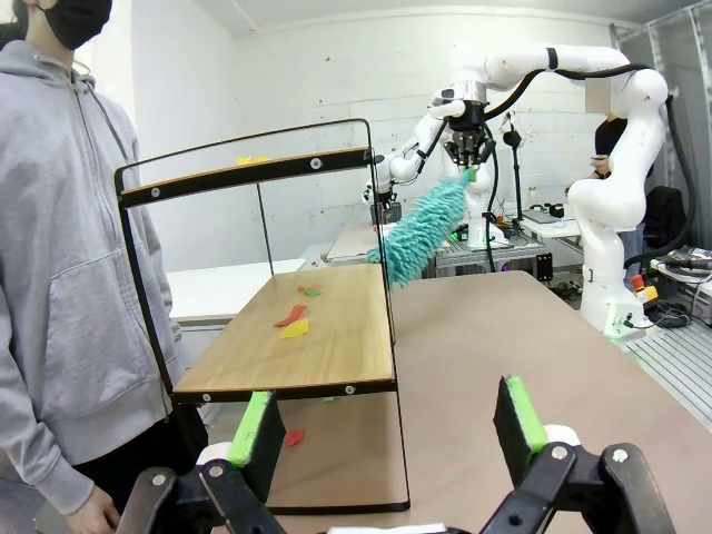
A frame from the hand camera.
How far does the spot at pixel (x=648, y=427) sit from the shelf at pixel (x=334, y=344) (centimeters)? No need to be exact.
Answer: about 41 cm
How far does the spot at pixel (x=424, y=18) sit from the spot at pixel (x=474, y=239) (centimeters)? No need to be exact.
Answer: about 236 cm
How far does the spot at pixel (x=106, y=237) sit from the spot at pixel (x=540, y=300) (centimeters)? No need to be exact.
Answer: about 85 cm
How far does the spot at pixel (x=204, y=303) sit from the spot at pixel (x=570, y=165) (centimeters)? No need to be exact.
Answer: about 353 cm
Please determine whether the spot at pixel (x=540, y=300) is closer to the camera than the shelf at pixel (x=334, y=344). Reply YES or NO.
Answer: NO
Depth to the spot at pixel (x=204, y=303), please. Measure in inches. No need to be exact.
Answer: about 45 in
